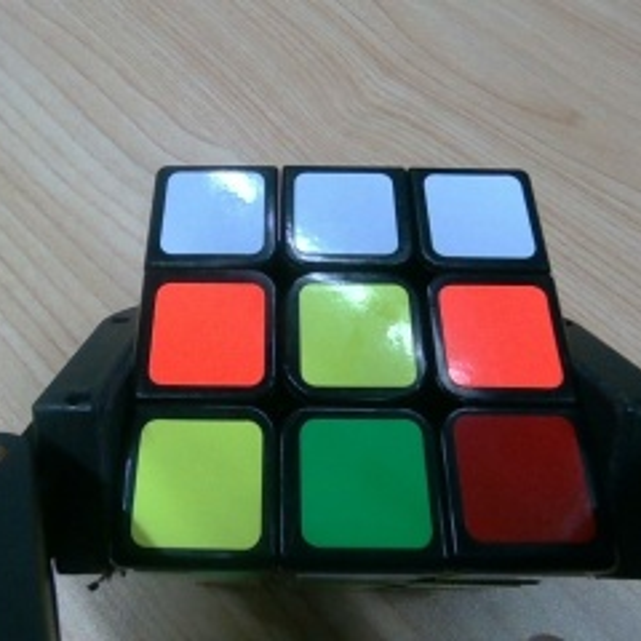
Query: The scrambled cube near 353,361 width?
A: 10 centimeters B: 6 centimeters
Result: B: 6 centimeters
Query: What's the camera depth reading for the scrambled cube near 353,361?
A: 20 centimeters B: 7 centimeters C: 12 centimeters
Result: B: 7 centimeters
